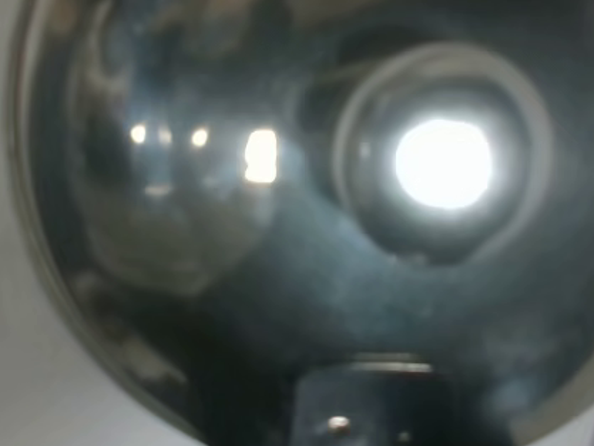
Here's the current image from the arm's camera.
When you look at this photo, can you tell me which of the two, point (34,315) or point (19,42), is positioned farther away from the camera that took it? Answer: I think point (34,315).
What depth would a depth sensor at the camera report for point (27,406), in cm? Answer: 19.2 cm from the camera.
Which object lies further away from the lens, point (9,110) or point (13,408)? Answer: Point (13,408) is further away.
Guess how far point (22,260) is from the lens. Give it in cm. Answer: Close to 17.8 cm.
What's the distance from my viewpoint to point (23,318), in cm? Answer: It's roughly 18.3 cm from the lens.
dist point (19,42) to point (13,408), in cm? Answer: roughly 7.9 cm
